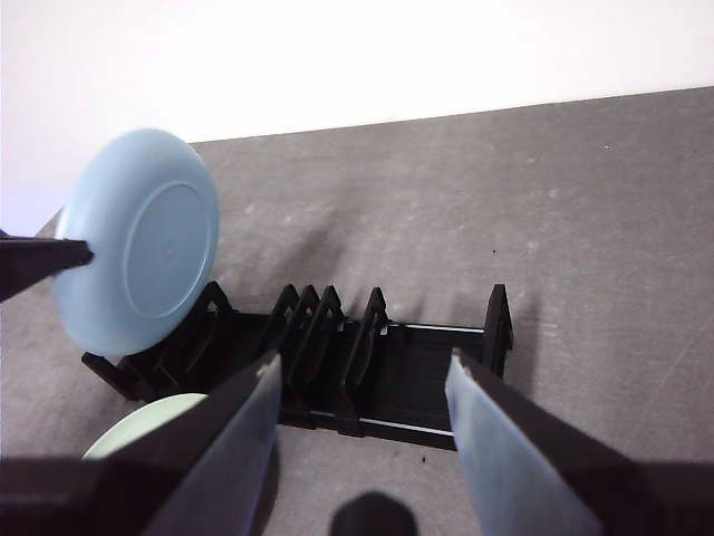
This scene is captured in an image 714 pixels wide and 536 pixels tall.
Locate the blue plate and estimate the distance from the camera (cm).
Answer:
(141, 254), 40.0 cm

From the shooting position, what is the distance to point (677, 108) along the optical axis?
0.628m

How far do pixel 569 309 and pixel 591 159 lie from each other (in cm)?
23.3

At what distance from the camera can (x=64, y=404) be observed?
1.903 feet

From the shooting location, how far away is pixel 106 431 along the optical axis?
1.755 feet

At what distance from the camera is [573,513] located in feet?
0.231

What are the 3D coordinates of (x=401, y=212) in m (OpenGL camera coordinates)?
(0.045, 0.069, -0.645)

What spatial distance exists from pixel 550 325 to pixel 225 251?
0.435 meters

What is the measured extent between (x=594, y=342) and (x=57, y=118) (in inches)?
41.99

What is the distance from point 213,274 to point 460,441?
1.954ft

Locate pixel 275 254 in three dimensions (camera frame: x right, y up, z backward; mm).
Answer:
(-119, 16, -660)

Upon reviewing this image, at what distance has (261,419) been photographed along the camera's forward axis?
108mm

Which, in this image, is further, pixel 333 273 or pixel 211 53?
pixel 211 53

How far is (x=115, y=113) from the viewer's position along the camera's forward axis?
96.8 cm

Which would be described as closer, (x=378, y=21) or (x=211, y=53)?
(x=378, y=21)

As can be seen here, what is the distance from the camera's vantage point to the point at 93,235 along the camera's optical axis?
1.165ft

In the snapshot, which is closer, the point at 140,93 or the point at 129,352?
the point at 129,352

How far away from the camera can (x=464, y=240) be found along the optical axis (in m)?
0.577

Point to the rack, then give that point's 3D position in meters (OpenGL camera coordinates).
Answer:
(369, 374), at (0.004, -0.101, -0.469)
